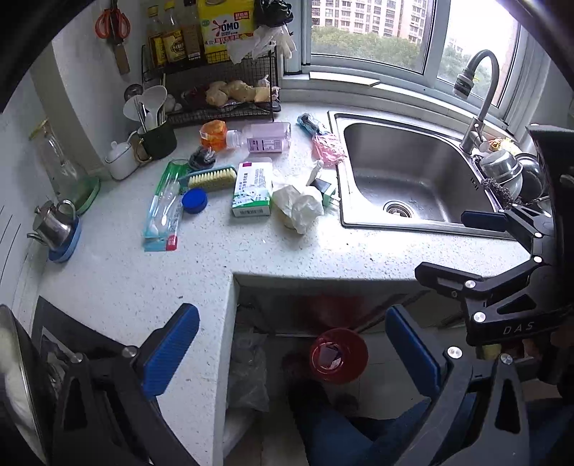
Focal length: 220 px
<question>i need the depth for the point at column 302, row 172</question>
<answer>about 39.9 centimeters</answer>
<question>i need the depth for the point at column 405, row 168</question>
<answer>about 63.8 centimeters</answer>
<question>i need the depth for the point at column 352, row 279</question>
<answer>about 28.6 centimeters</answer>
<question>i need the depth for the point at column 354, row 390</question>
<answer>about 82.6 centimeters</answer>
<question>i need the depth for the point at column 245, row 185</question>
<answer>about 34.8 centimeters</answer>
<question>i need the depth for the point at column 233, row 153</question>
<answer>about 44.1 centimeters</answer>
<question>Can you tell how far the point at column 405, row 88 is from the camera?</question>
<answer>about 55.2 centimeters</answer>
